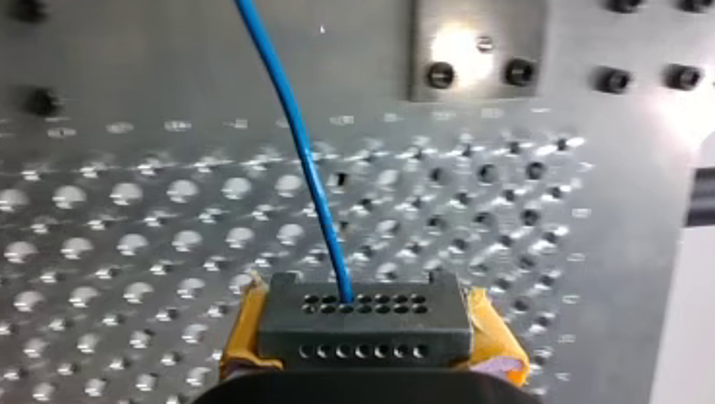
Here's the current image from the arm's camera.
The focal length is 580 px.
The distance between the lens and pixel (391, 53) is 21.8 centimetres.
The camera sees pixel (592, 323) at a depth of 26.6 centimetres.
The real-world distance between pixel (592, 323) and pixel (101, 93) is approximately 22.6 centimetres.
